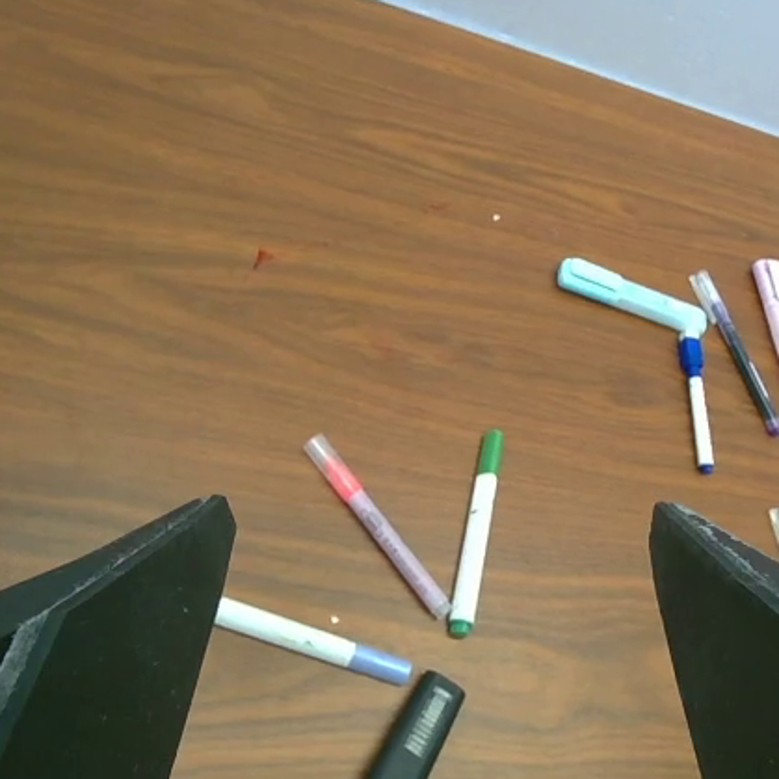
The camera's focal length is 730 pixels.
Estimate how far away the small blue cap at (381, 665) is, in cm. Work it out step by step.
True size: about 3.0 cm
Edges: (353, 656), (409, 674)
Size in pixels = sqrt((409 - 353)^2 + (674 - 656)^2) = 59 px
Distance from the camera = focal length * true size / size in pixels = 730 * 3.0 / 59 = 37.1 cm
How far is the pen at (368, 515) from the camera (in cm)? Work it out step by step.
True size: about 12.0 cm
Edges: (310, 439), (445, 614)
Size in pixels = sqrt((445 - 310)^2 + (614 - 439)^2) = 221 px
Distance from the camera = focal length * true size / size in pixels = 730 * 12.0 / 221 = 39.6 cm
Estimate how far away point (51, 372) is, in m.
0.38
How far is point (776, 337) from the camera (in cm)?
56.8
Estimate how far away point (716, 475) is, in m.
0.49
